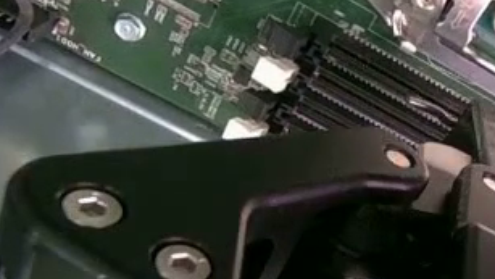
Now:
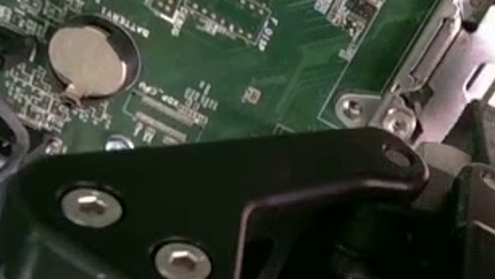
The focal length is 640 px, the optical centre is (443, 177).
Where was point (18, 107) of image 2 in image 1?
out of view
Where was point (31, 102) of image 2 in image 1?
out of view
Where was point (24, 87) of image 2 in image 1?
out of view
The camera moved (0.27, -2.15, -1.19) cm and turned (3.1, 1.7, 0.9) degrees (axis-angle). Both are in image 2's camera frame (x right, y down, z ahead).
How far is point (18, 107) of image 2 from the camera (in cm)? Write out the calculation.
In image 1: out of view, so can't triangulate
Depth by eye ≈ 17.9 cm
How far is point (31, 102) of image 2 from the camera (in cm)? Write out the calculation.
In image 1: out of view, so can't triangulate
Depth by eye ≈ 17.8 cm
